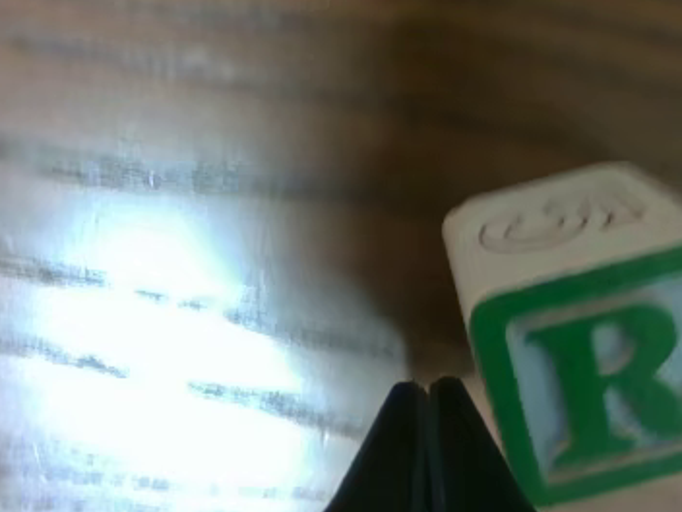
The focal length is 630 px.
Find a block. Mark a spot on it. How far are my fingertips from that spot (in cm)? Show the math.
Where the fingertips would meet: at (417, 427), depth ≈ 9.5 cm
Block: at (593, 268), depth ≈ 7.1 cm
Forward = object depth − fingertip depth = 7.1 − 9.5 = -2.4 cm
Right of the fingertips ≈ 2.0 cm
Down from the fingertips ≈ -2.7 cm
Total distance = √(forward² + right² + down²) = √((-2.4)² + 2.0² + (-2.7)²) = 4.1 cm
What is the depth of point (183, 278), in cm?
9.7
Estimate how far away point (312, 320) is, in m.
0.100
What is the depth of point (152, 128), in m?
0.090
